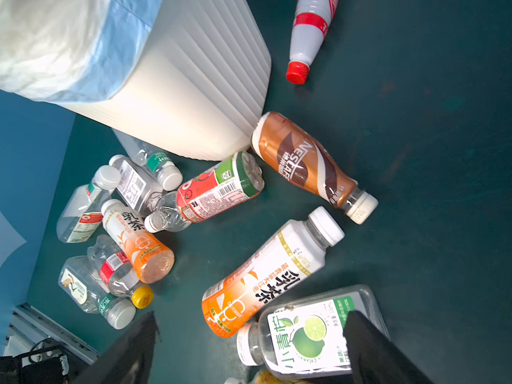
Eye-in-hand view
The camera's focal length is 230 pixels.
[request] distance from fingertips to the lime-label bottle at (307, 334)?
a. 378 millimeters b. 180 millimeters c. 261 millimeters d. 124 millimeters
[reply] b.
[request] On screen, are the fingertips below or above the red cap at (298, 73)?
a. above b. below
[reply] b.
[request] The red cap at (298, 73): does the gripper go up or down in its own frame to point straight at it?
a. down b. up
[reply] b.
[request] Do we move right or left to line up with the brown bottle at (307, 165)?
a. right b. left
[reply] a.
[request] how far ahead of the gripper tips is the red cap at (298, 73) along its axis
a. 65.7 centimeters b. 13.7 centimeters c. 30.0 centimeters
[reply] c.
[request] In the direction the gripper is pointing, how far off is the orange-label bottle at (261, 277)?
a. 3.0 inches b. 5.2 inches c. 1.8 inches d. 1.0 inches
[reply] b.
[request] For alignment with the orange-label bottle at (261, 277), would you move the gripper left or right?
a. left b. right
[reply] b.
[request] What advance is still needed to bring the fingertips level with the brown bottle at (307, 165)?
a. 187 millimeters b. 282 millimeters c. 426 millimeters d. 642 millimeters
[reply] a.
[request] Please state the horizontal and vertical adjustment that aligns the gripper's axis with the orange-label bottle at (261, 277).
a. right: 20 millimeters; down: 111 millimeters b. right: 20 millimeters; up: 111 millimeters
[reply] a.
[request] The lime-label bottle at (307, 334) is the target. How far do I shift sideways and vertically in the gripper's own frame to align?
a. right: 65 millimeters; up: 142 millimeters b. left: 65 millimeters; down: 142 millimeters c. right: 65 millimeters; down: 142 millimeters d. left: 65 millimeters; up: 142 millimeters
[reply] c.
